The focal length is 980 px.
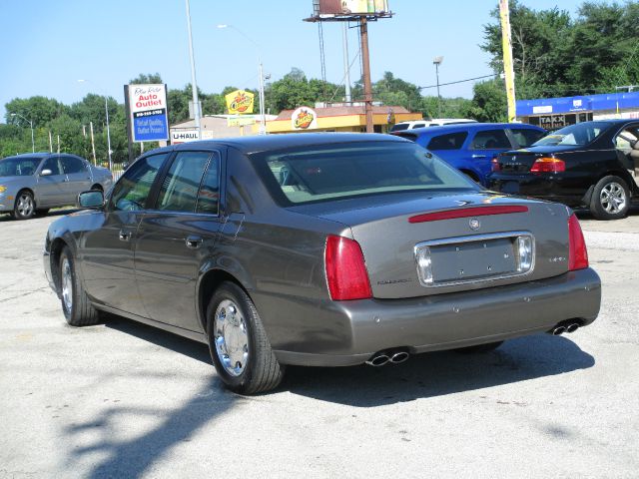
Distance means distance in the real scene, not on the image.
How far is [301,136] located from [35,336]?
9.91ft

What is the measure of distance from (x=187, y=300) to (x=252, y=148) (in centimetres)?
102

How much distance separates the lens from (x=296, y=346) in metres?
5.07

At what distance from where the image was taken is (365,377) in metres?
5.91

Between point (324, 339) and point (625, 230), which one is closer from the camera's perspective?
point (324, 339)

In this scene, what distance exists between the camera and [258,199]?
553cm

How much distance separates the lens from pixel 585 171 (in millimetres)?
14242

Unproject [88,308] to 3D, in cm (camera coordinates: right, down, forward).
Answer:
(-187, 56, 791)

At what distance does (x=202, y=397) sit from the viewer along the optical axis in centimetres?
562

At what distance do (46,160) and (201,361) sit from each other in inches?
797

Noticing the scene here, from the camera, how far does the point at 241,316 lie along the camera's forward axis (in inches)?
216

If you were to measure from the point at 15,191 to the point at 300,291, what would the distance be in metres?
21.0

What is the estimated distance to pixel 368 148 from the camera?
6148mm

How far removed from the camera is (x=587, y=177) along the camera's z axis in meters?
14.3

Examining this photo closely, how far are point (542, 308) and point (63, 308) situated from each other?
181 inches

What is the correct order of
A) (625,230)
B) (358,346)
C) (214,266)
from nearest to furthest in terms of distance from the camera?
1. (358,346)
2. (214,266)
3. (625,230)

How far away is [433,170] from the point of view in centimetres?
612

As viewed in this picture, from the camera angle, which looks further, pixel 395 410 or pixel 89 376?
pixel 89 376

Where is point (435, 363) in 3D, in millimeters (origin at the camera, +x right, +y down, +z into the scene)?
(738, 789, 6203)

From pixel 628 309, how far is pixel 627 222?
7.17 m

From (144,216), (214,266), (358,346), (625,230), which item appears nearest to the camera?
(358,346)

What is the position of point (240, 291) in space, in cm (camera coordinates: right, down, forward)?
(-44, 29, 545)

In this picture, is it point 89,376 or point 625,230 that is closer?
point 89,376
